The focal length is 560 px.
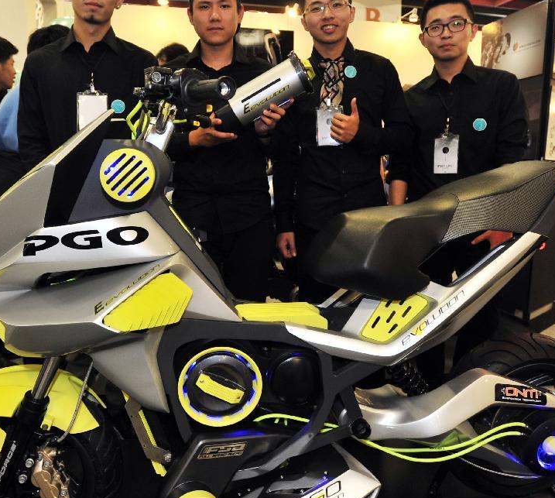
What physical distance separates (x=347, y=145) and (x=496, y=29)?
2602 mm

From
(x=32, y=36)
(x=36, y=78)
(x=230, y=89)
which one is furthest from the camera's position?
(x=32, y=36)

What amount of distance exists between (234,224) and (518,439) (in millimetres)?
1096

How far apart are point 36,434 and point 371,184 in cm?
141

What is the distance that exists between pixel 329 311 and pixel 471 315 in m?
0.40

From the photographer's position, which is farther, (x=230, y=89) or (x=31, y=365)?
(x=31, y=365)

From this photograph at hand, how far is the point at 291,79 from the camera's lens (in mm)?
1300

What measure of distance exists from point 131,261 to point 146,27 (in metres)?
6.21

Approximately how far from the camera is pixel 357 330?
1517mm

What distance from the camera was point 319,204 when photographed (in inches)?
83.2

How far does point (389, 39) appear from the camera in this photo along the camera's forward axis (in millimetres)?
7342

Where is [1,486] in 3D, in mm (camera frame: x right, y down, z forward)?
(-691, 594, 1376)

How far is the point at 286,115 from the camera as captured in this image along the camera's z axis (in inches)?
81.8

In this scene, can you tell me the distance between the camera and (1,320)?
4.01 ft

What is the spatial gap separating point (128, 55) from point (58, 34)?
100cm

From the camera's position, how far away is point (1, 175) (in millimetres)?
2608

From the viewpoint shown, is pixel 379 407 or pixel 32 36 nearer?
pixel 379 407

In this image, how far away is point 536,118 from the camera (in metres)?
3.60

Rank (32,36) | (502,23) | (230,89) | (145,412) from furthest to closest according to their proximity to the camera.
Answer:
(502,23) > (32,36) > (145,412) > (230,89)

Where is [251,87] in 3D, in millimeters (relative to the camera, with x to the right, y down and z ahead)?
(-62, -380, 1305)

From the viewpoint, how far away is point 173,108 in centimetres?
133

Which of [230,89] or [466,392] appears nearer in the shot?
[230,89]

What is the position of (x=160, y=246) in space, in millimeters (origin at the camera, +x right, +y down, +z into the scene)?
(-270, -5, 1278)
